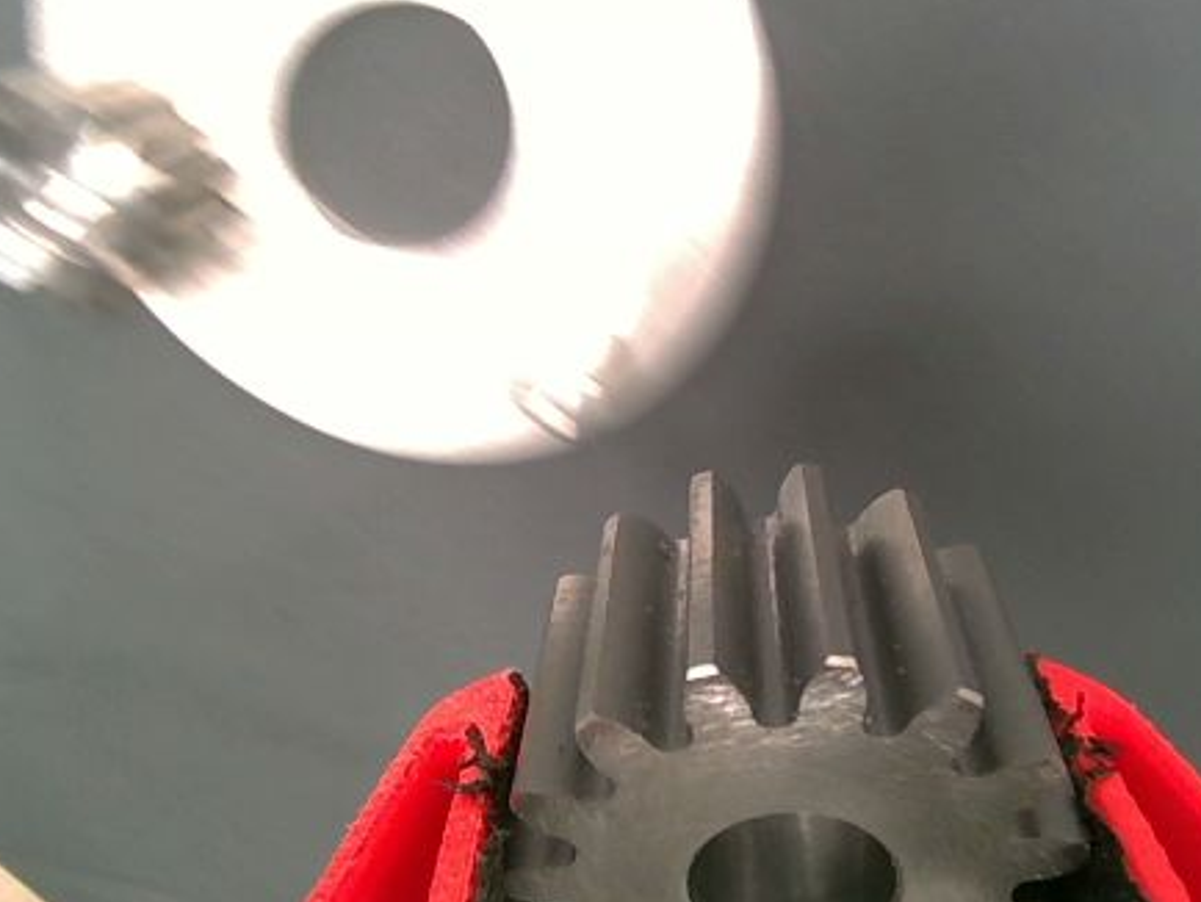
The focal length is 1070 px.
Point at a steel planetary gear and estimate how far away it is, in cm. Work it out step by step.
Pixel: (790, 789)
Endpoints: (522, 754), (1064, 771)
Span in pixels = √((1064 − 522)² + (771 − 754)²) = 542 px
Actual span ≈ 3.8 cm
Distance from the camera = focal length × actual span ÷ span in pixels = 1070 × 3.8 ÷ 542 = 7.5 cm
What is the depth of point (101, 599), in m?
0.27
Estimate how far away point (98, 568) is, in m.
0.26
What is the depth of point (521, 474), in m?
0.23
